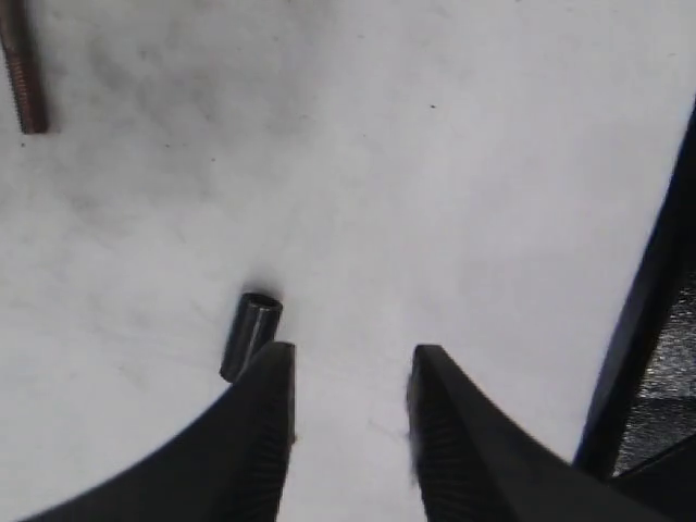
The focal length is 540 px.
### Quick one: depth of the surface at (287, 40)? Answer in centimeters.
20.8cm.

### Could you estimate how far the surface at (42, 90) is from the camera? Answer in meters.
0.198m.

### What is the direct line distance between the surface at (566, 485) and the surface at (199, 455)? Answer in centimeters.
4.7cm.

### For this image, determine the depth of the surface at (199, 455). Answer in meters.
0.073m.

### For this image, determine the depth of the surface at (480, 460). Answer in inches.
3.1in.

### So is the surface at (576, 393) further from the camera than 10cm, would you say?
Yep.

